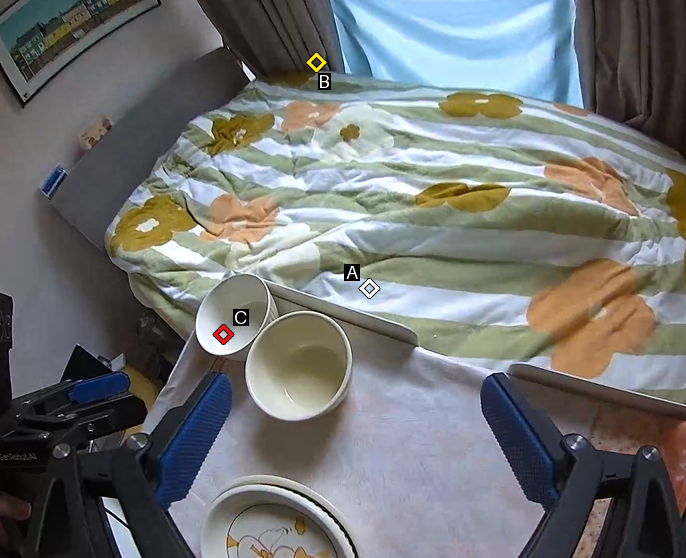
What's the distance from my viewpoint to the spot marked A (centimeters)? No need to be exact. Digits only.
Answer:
60
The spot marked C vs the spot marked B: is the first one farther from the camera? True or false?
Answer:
False
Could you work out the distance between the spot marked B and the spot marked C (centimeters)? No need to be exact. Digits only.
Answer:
133
